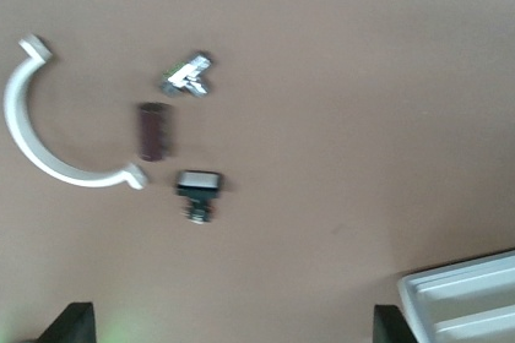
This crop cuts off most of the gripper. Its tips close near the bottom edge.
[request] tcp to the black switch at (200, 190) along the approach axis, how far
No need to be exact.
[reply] ~38 centimetres.
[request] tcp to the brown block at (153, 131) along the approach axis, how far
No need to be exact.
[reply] ~36 centimetres.
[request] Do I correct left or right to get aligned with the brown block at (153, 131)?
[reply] Left.
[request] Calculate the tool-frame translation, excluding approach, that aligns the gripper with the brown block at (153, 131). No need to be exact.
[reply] 11 centimetres to the left, 5 centimetres up.
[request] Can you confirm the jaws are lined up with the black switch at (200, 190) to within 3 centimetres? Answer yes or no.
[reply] No.
